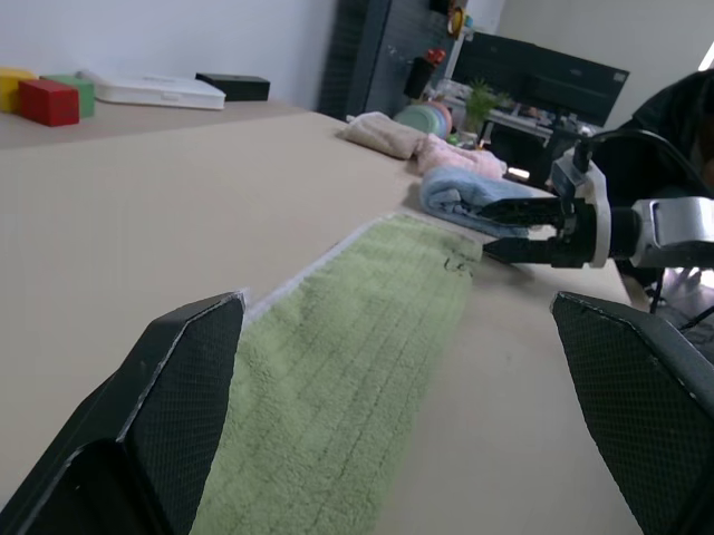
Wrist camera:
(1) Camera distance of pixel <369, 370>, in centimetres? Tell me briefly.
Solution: 24.6 cm or so.
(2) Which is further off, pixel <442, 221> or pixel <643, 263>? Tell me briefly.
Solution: Pixel <442, 221> sits farther back.
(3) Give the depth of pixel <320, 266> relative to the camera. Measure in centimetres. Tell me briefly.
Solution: 33.4 cm.
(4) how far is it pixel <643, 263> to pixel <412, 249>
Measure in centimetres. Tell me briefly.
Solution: Looks like 20.4 cm.
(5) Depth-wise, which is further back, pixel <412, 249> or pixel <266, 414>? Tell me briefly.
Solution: That would be pixel <412, 249>.
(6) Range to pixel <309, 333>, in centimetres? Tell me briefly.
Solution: 26.0 cm.
